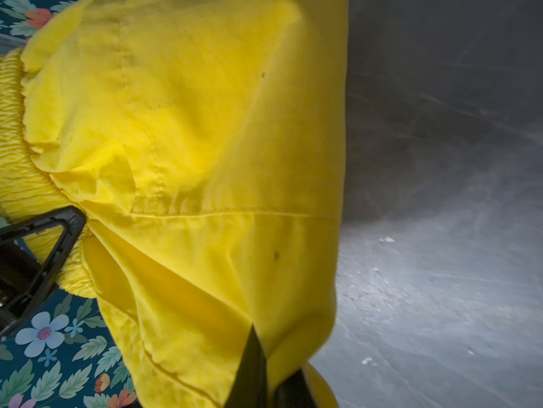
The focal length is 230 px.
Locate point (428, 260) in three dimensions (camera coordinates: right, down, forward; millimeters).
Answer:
(118, 39, 175)

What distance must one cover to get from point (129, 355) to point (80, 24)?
0.192 meters

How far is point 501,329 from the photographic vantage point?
0.156 m

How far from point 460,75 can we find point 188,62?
167 millimetres

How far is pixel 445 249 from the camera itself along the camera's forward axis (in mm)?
167

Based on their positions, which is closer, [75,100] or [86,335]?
[75,100]

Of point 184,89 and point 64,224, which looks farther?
point 64,224

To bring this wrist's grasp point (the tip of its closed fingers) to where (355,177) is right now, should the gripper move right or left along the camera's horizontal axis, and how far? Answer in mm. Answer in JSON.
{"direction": "right", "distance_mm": 75}

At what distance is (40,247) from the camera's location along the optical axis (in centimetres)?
17.6

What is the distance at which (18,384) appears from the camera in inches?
19.71

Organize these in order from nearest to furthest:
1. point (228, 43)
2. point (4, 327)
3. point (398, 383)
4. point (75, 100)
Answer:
point (228, 43), point (75, 100), point (4, 327), point (398, 383)

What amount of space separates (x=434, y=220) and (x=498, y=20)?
11.9 cm

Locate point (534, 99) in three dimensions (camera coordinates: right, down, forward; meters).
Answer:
(0.149, -0.056, 0.129)

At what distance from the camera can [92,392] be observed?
58.7 cm

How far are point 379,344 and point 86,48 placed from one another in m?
0.292

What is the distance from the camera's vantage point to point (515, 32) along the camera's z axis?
12.9 cm

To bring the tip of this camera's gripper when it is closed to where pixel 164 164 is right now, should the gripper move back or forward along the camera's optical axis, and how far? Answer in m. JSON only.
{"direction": "forward", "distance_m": 0.037}

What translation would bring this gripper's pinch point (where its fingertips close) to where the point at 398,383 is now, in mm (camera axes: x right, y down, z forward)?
(113, 98, 108)

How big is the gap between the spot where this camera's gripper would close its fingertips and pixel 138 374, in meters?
0.117

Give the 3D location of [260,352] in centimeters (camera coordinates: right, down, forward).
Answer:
(-0.3, 4.5, 7.5)

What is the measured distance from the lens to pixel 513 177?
14.0cm

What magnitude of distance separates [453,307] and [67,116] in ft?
0.954

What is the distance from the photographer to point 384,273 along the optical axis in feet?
0.647

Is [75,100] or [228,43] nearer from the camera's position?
[228,43]

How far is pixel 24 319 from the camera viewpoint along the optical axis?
0.536 feet

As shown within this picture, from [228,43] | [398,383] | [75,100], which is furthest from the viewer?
[398,383]

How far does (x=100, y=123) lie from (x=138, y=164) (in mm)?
30
